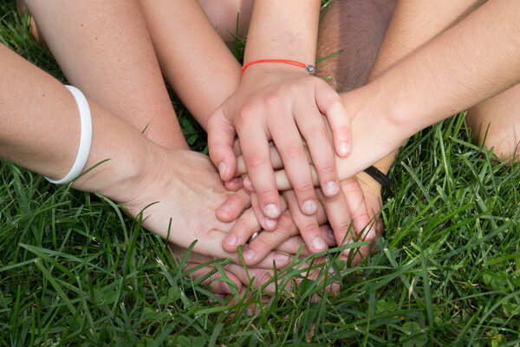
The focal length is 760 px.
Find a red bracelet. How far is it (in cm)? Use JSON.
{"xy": [284, 61], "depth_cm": 63.3}
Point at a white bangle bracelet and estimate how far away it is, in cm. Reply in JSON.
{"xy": [82, 138], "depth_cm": 50.8}
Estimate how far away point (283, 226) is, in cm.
57.6
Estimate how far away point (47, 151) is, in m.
0.493
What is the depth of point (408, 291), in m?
0.514
